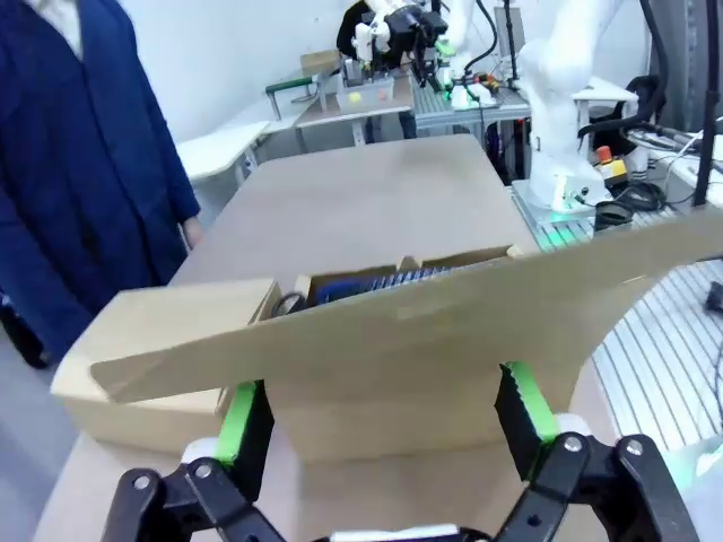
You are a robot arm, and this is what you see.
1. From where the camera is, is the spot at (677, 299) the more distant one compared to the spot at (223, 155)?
No.
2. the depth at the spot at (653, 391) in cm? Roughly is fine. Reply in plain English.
Roughly 47 centimeters from the viewpoint.
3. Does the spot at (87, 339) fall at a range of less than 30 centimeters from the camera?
No.
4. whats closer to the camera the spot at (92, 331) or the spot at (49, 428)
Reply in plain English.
The spot at (92, 331), it seems.
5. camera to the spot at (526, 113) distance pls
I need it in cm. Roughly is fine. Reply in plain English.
Roughly 175 centimeters from the viewpoint.
